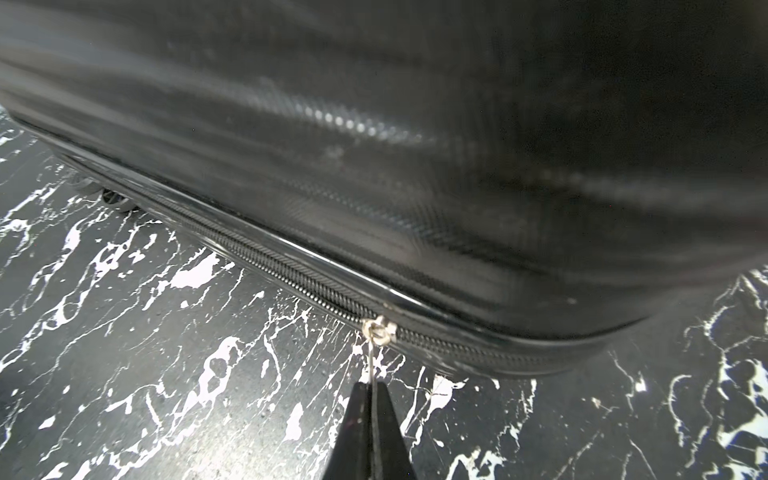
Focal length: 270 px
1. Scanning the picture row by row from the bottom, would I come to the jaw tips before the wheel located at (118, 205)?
Yes.
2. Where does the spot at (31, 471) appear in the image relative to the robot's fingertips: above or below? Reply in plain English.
In the image, the spot at (31, 471) is below the robot's fingertips.
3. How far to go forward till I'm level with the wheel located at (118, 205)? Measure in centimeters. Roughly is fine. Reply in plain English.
20 centimetres in the pointing direction.
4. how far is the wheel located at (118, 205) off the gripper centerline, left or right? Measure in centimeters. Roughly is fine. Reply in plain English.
27 centimetres left, more or less.
